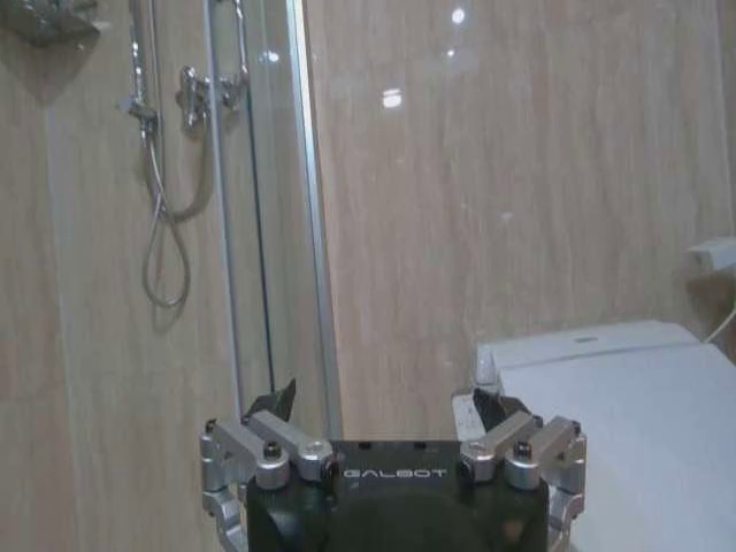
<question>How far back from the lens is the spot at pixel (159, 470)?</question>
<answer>Roughly 111.0 centimeters.</answer>
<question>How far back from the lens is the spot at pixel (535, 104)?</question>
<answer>Roughly 99.6 centimeters.</answer>
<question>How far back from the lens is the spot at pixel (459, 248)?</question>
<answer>Roughly 100.6 centimeters.</answer>
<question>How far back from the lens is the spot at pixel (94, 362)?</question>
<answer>Roughly 115.1 centimeters.</answer>
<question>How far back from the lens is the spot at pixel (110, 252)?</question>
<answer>Roughly 115.2 centimeters.</answer>
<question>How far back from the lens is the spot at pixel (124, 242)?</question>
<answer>Roughly 114.5 centimeters.</answer>
